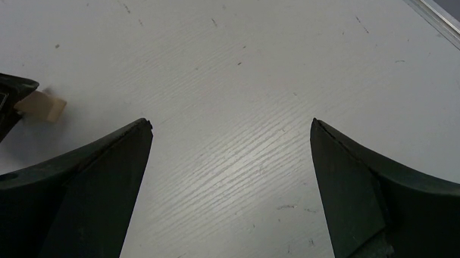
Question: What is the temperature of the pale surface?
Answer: The photo cannot show that.

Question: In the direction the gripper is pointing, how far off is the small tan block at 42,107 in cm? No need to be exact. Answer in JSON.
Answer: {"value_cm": 13}

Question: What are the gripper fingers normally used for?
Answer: They are normally used for grasping and holding objects.

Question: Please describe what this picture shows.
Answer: The picture shows a scuffed, pale grey surface with two dark gripper fingers at the lower edge, a small tan block beside a black object at the left, and a metallic strip in the upper right corner.

